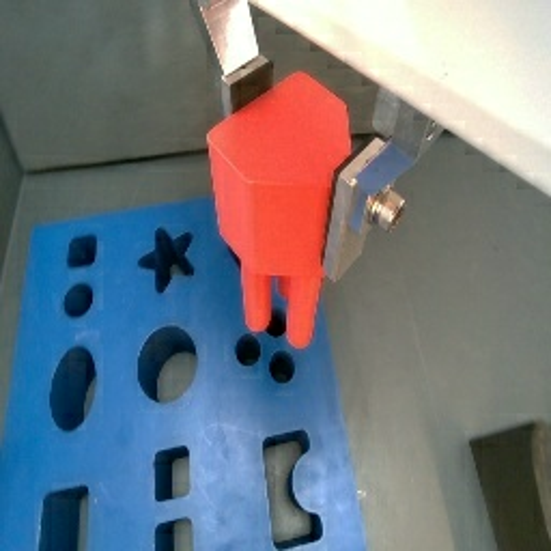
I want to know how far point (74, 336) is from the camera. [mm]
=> 250 mm.
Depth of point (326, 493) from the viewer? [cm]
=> 21.7 cm.
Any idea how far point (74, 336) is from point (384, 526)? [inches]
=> 10.1 in.
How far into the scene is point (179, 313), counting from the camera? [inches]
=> 10.1 in.
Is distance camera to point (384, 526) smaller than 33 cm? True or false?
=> True.
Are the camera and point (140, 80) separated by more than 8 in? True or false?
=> True.
